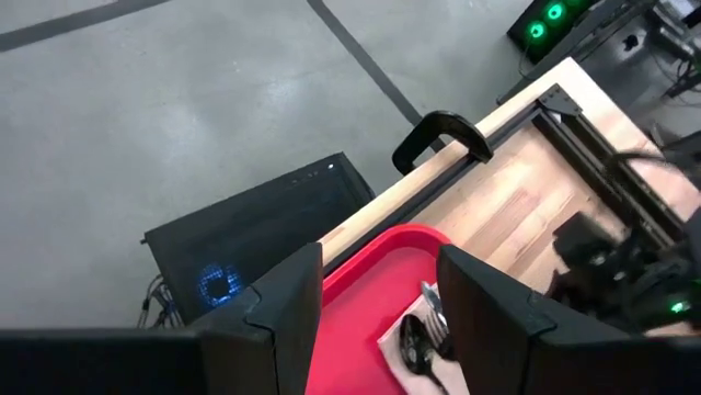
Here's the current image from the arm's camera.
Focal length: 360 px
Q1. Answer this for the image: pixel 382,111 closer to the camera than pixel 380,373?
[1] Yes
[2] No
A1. [2]

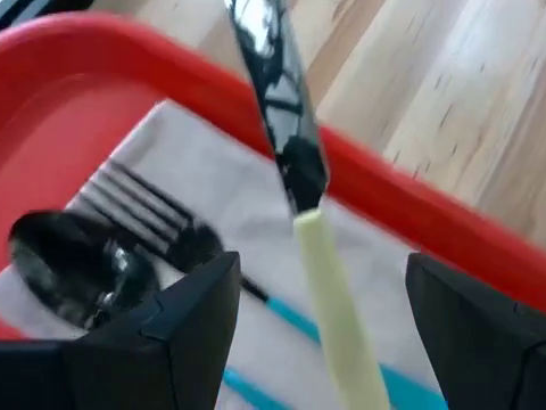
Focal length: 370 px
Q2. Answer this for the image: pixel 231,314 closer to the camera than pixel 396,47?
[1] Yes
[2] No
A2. [1]

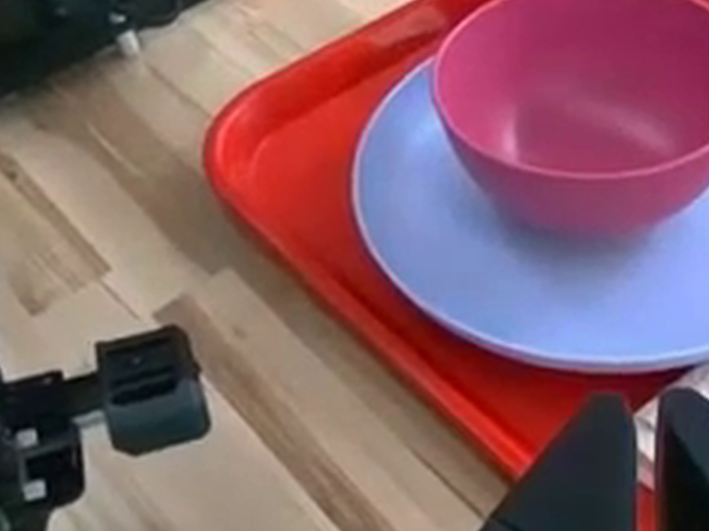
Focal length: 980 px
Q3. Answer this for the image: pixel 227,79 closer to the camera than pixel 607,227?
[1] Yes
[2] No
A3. [2]

